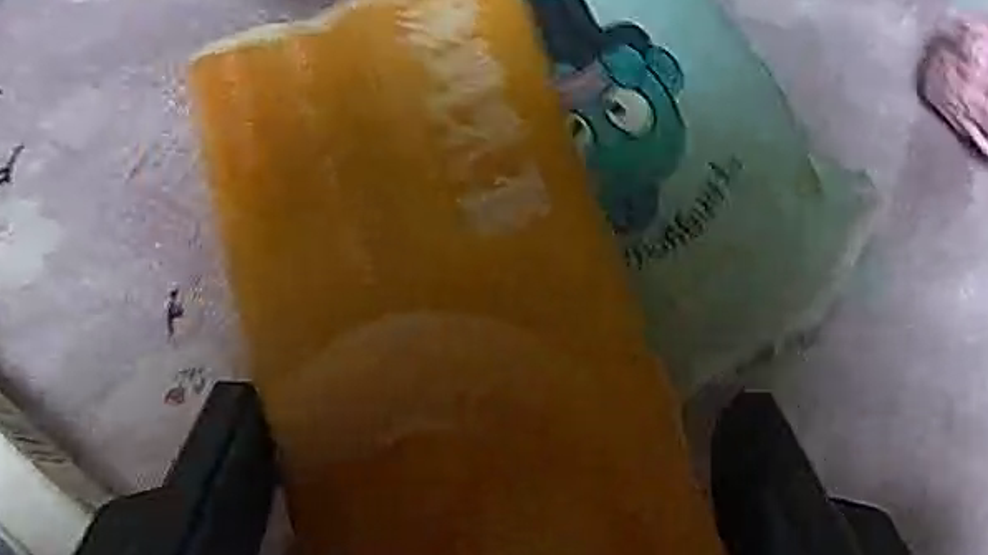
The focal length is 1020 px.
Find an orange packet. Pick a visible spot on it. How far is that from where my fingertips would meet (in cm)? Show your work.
Where the fingertips would meet: at (496, 426), depth ≈ 12.9 cm
Orange packet: at (475, 396), depth ≈ 10.3 cm
Ahead = object depth - fingertip depth = 10.3 - 12.9 = -2.6 cm
Right of the fingertips ≈ -0.2 cm
Down from the fingertips ≈ -1.1 cm
Total distance = √(ahead² + right² + down²) = √((-2.6)² + (-0.2)² + (-1.1)²) = 2.8 cm
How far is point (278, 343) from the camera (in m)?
0.110
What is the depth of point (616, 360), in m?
0.102
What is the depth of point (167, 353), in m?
0.141
